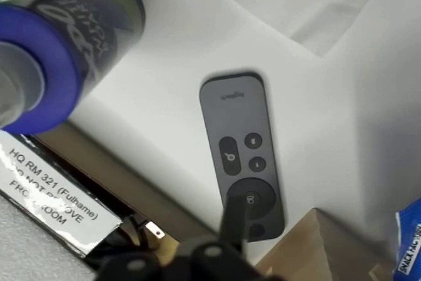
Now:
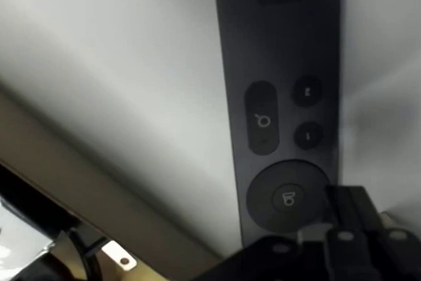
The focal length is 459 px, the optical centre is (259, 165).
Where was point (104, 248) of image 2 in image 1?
[147, 226]
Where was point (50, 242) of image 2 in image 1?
[120, 221]
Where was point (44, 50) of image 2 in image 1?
[116, 125]
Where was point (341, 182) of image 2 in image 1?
[281, 190]
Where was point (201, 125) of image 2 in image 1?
[198, 159]
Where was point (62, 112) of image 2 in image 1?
[125, 154]
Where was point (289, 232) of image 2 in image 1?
[255, 219]
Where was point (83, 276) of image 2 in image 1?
[137, 241]
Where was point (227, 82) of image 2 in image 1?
[209, 137]
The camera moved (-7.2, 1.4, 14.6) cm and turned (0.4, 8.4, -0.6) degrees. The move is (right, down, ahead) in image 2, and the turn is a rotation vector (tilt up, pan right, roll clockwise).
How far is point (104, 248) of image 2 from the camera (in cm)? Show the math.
Match in image 1: (147, 226)
Lens distortion: small
Without the rotation = (147, 226) rotated by (-0.4, -8.4, 0.6) degrees = (72, 231)
Shift in x = 72 - 104 = -32 px
Pixels from centre = 72 - 259 = -187 px
Depth = (focal length * move right - pixels from centre * move ahead) / shift = (459 * (-7.2) - (-187) * 14.6) / (-32) = (-3304.8 - (-2730.2)) / (-32) = -574.6 / (-32) = 18.0 cm
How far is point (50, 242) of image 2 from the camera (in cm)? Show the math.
Match in image 1: (120, 221)
Lens distortion: small
Without the rotation = (120, 221) rotated by (-0.4, -8.4, 0.6) degrees = (42, 226)
Shift in y = 226 - 242 = -16 px
Pixels from centre = 226 - 165 = 61 px
Depth = (focal length * move down - pixels from centre * move ahead) / shift = (459 * 1.4 - 61 * 14.6) / (-16) = (642.6 - 890.6) / (-16) = -248 / (-16) = 15.5 cm
